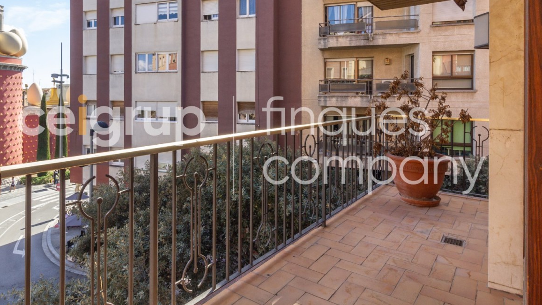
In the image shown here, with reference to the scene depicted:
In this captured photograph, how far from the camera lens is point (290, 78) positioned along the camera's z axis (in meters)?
15.3

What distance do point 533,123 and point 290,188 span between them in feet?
18.4

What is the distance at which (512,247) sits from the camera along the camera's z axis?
87.4 inches

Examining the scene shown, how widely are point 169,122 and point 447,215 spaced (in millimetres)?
14500

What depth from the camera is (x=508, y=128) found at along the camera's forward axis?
86.2 inches

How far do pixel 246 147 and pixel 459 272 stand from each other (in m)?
6.81

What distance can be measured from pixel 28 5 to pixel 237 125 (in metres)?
43.7

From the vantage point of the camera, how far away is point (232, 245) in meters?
6.36

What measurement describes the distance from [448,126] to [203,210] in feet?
13.8

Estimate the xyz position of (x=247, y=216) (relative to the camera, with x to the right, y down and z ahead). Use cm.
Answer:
(-49, 125, 683)

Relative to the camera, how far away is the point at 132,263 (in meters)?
1.54

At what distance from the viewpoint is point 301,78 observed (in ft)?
49.6

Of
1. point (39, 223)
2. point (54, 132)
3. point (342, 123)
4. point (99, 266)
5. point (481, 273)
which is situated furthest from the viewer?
point (54, 132)

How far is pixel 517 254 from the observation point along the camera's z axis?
2204 mm

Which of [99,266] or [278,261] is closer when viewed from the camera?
[99,266]

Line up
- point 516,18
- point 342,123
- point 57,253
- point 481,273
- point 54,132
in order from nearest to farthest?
point 516,18 → point 481,273 → point 342,123 → point 57,253 → point 54,132

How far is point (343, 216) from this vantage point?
11.6 feet

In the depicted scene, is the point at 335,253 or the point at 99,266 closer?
the point at 99,266

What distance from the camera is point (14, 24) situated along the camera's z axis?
99.0 ft

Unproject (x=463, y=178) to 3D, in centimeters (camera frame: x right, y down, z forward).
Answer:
(409, 54, 786)

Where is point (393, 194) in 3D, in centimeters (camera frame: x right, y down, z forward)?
(149, 51, 443)

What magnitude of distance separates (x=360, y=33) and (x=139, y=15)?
34.7ft

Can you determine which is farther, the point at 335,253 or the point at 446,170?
the point at 446,170
